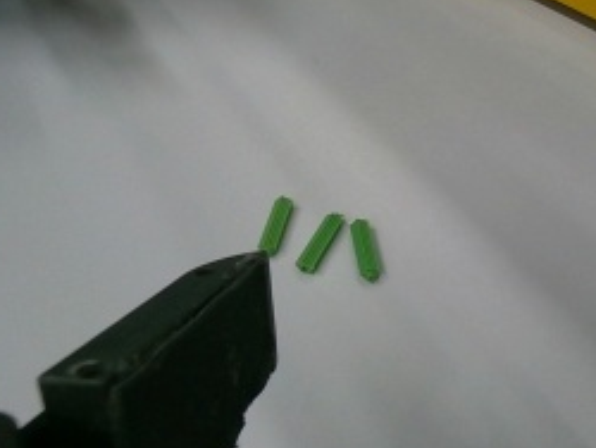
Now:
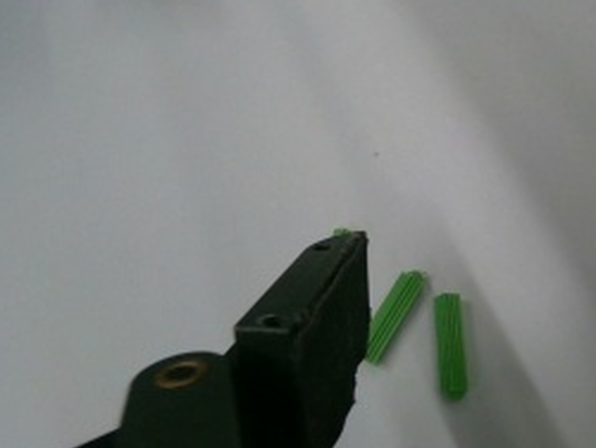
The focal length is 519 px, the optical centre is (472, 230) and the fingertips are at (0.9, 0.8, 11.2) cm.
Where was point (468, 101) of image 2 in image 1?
[365, 122]
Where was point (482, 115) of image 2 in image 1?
[376, 128]
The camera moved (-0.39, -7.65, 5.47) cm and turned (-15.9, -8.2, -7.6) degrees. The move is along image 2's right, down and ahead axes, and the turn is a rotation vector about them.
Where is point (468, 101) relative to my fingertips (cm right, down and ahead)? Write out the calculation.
In image 1: (365, 122)
Lens distortion: small
With the camera's turn undone = (365, 122) rotated by (15.9, 8.2, 7.6) degrees = (460, -48)
Shift in y = -48 - 101 = -149 px
Pixels from centre = -48 - 230 = -278 px
Depth = (focal length × move down - pixels from centre × move ahead) / shift = (519 × (-7.65) - (-278) × 5.47) / (-149) = (-3970.35 - (-1520.66)) / (-149) = -2449.69 / (-149) = 16.4 cm
Right of the camera = (x - centre x) × depth / focal length = (468 - 472) × 16.4 / 519 = -0.1 cm
Down from the camera = (y - centre y) × depth / focal length = (101 - 230) × 16.4 / 519 = -4.1 cm
From the fingertips = (right, down, depth) - fingertips = (-0.1, -4.1, 16.4) - (0.9, 0.8, 11.2) = (-1.0, -4.9, 5.2) cm
Is that point where the fingertips would close? no
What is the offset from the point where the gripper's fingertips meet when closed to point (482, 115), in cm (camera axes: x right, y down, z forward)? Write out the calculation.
In image 1: (376, 128)
Lens distortion: small
With the camera's turn undone = (376, 128) rotated by (15.9, 8.2, 7.6) degrees = (471, -40)
Shift in y = -40 - 115 = -155 px
Pixels from centre = -40 - 230 = -270 px
Depth = (focal length × move down - pixels from centre × move ahead) / shift = (519 × (-7.65) - (-270) × 5.47) / (-155) = (-3970.35 - (-1476.9)) / (-155) = -2493.45 / (-155) = 16.1 cm
Right of the camera = (x - centre x) × depth / focal length = (482 - 472) × 16.1 / 519 = 0.3 cm
Down from the camera = (y - centre y) × depth / focal length = (115 - 230) × 16.1 / 519 = -3.6 cm
From the fingertips = (right, down, depth) - fingertips = (0.3, -3.6, 16.1) - (0.9, 0.8, 11.2) = (-0.6, -4.4, 4.9) cm
Is that point where the fingertips would close? no
